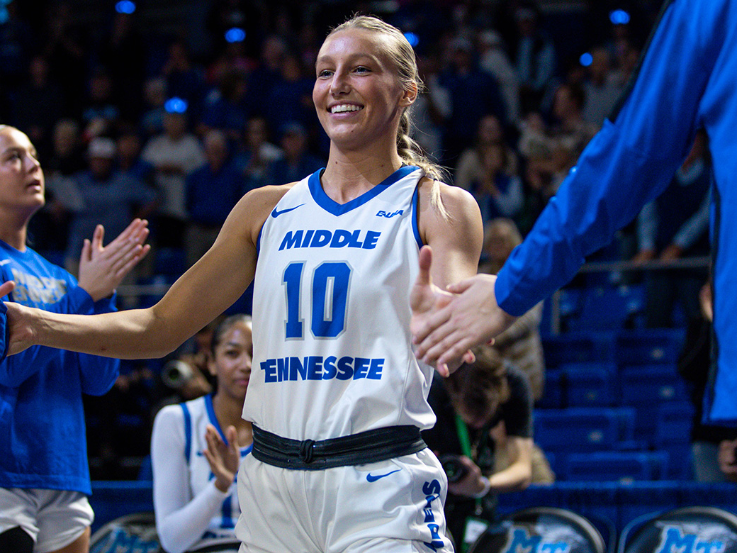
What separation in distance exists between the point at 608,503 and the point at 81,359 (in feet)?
9.38

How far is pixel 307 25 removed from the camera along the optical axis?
11.1 m

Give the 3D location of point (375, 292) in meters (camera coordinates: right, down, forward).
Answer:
(0.02, 0.04, 2.26)

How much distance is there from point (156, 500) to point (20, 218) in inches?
55.8

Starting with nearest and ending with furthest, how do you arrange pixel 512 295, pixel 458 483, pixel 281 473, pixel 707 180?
pixel 512 295
pixel 281 473
pixel 458 483
pixel 707 180

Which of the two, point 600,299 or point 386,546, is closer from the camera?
point 386,546

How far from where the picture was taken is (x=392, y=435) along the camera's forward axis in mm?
2204

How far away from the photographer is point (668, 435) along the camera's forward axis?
6658 mm

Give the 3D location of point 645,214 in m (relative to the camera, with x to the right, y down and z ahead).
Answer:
(2.24, -0.50, 7.39)

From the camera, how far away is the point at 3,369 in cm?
291

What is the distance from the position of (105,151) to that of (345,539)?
24.5 feet

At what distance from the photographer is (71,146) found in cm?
940

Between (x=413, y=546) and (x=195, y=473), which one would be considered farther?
(x=195, y=473)

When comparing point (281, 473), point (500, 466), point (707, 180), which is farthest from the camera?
point (707, 180)

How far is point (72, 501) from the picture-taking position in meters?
3.13

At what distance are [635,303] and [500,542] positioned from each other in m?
3.75

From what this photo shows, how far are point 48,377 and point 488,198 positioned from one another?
5370 millimetres

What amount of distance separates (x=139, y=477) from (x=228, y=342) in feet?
8.65

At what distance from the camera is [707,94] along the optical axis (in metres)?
1.61

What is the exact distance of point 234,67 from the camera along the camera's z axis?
10592 millimetres

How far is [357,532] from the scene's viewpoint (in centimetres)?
212

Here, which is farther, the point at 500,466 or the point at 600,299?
the point at 600,299

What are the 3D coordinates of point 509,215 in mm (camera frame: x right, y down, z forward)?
(1214, -520, 7848)
